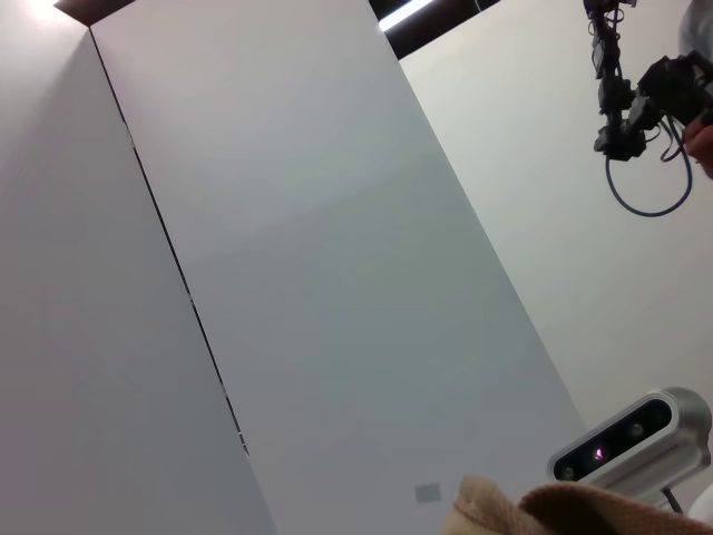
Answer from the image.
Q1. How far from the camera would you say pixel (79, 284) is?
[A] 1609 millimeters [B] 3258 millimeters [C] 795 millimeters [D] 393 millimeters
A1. C

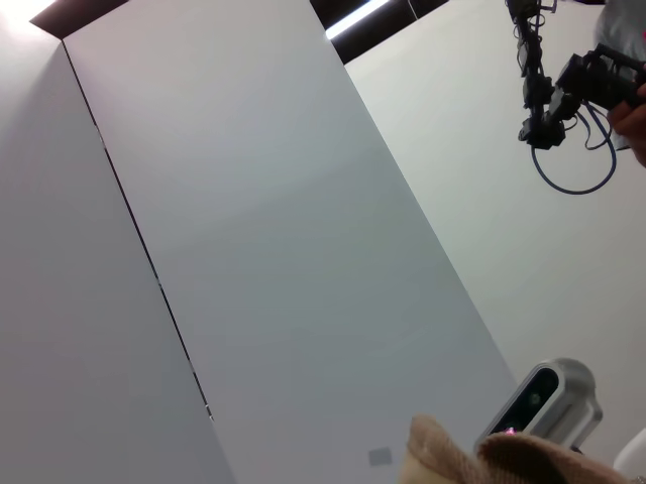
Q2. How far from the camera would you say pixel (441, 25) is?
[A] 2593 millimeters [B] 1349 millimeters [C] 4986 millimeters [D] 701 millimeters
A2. A

